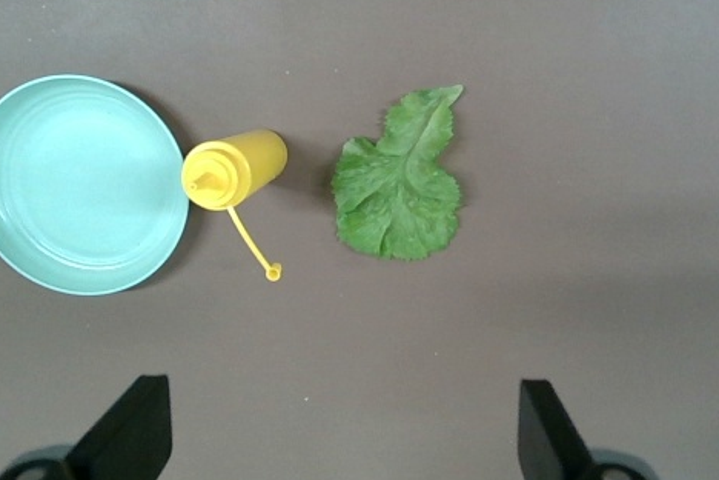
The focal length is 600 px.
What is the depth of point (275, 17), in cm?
51.9
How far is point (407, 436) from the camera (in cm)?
58.4
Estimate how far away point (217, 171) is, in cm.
38.7
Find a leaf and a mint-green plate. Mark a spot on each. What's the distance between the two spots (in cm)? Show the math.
Leaf: at (397, 200), depth ~ 53.7 cm
Mint-green plate: at (76, 196), depth ~ 54.4 cm
Gap in the image plane ~ 29.5 cm
Depth gap = 54.4 - 53.7 = 0.7 cm
Distance = sqrt(gap in the image plane**2 + depth gap**2) = sqrt(29.5**2 + 0.7**2) = 29.5 cm
